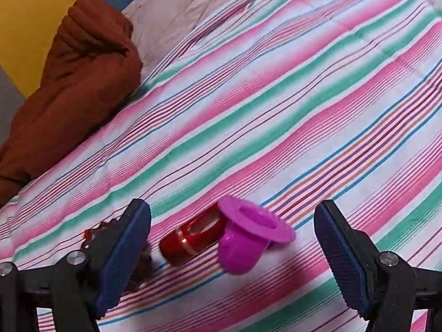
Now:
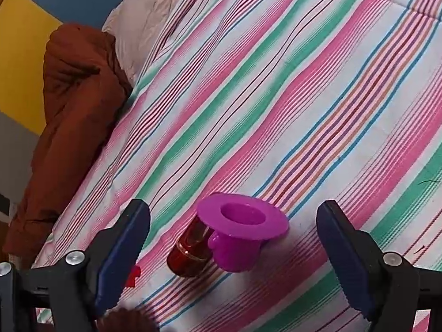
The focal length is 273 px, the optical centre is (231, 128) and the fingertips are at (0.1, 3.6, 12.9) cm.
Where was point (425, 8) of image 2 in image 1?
[438, 83]
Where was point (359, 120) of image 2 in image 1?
[368, 160]
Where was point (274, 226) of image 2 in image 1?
[283, 233]
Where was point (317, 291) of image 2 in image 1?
[307, 300]
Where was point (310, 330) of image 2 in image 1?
out of view
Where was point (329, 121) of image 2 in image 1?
[342, 155]
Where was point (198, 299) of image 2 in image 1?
[182, 294]
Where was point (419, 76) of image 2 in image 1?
[423, 136]
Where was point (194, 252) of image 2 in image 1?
[193, 243]
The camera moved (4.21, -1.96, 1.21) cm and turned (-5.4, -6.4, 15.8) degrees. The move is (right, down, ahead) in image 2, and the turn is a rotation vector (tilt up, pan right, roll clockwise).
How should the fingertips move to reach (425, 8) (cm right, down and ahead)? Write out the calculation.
Same point in image 1: (438, 83)
Lens distortion: too large to triangulate
Depth by eye ~ 15.4 cm
Right of the camera ~ 14.8 cm
Down from the camera ~ -9.2 cm
From the fingertips = (right, down, depth) - fingertips = (14.8, -9.2, 15.4) - (0.1, 3.6, 12.9) = (14.7, -12.8, 2.5) cm
Between the fingers? no
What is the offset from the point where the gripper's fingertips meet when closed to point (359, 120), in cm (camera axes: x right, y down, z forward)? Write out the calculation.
Same point in image 1: (368, 160)
Lens distortion: too large to triangulate
Depth by eye ~ 16.4 cm
Right of the camera ~ 8.3 cm
Down from the camera ~ -0.5 cm
From the fingertips = (right, down, depth) - fingertips = (8.3, -0.5, 16.4) - (0.1, 3.6, 12.9) = (8.2, -4.1, 3.5) cm
Between the fingers? no
